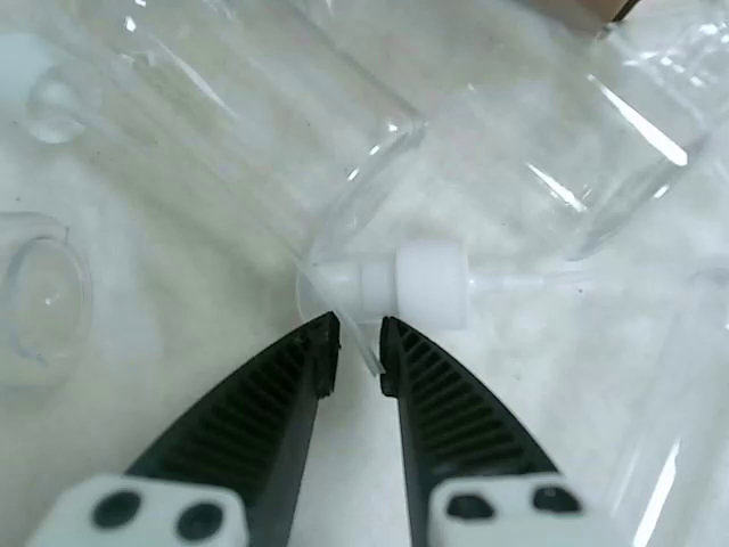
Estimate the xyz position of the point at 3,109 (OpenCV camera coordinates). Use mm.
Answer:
(-111, -49, 153)

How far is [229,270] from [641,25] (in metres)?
0.142

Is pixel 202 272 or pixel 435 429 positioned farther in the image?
pixel 202 272

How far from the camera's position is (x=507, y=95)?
15.3 cm

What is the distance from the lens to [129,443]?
5.76 inches

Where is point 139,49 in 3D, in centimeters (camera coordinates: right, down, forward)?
(-7.1, -6.8, 15.6)

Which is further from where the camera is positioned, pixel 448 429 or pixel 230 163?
pixel 230 163

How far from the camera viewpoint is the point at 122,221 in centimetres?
15.1

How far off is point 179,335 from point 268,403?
59 mm

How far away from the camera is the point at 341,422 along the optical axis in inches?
5.81

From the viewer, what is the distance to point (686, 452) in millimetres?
141

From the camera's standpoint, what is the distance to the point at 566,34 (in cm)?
15.4

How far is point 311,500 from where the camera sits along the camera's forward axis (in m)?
0.145

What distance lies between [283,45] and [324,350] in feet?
0.309

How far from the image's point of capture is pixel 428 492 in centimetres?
8.0

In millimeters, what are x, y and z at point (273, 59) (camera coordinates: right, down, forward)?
(-31, -64, 155)

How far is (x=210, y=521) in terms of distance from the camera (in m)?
0.072

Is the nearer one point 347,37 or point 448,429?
point 448,429

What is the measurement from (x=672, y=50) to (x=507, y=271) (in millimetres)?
83

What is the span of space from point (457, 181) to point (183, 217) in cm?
8.1

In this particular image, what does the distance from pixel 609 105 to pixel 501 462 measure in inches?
4.52
